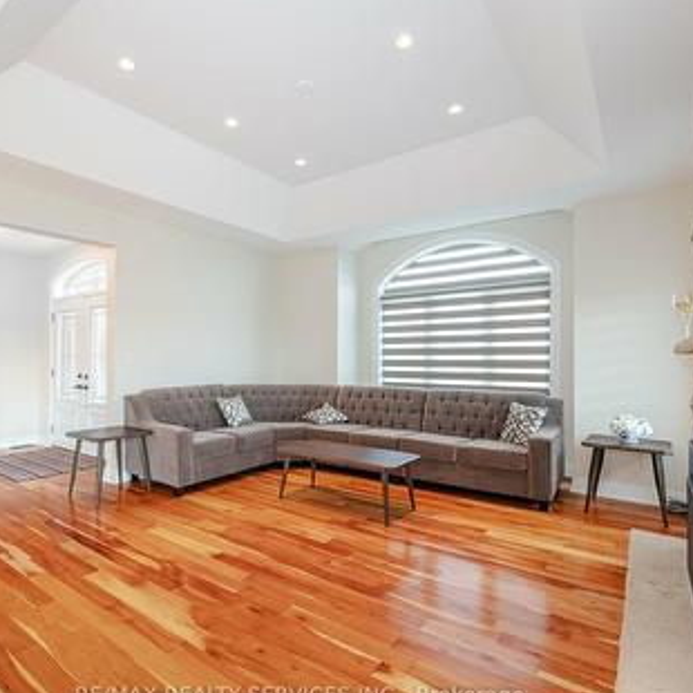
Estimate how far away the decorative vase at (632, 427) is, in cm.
369.3
